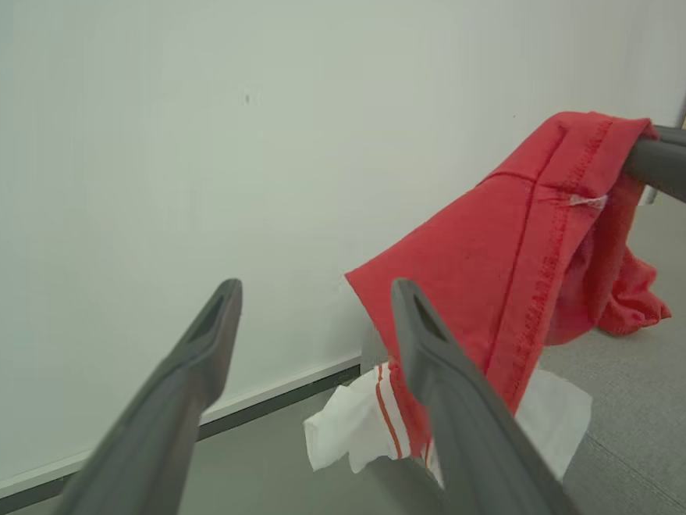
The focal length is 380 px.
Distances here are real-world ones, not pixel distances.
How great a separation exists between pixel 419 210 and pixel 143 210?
0.536 meters

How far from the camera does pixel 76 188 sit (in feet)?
1.442

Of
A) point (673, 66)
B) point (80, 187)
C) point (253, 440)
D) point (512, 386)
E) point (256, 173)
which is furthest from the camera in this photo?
point (673, 66)

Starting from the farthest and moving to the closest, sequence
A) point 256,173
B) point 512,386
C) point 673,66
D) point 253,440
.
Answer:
point 673,66, point 253,440, point 256,173, point 512,386

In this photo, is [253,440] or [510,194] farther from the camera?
[253,440]

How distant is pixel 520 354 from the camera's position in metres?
0.200

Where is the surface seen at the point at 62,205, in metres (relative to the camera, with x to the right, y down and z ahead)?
(-0.345, -0.066, 0.436)

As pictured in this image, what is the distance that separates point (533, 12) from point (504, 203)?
775 millimetres

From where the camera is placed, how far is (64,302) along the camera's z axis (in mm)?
474

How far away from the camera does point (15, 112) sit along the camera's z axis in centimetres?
38.0

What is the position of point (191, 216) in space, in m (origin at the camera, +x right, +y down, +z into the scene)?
(-0.220, -0.060, 0.537)

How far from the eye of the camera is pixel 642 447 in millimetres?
375

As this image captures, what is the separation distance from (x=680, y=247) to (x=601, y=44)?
0.528 m

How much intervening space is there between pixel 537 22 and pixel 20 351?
1074mm

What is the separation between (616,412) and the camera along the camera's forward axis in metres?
0.410

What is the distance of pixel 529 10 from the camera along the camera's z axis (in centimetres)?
76.6

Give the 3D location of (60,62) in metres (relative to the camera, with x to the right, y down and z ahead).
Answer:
(-0.308, -0.215, 0.388)

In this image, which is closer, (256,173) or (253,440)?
(256,173)

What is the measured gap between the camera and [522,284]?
20.1 cm

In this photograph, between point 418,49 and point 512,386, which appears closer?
point 512,386

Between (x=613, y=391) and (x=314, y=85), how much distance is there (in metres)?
0.559

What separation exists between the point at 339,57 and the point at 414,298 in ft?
1.845

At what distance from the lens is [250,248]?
613 mm
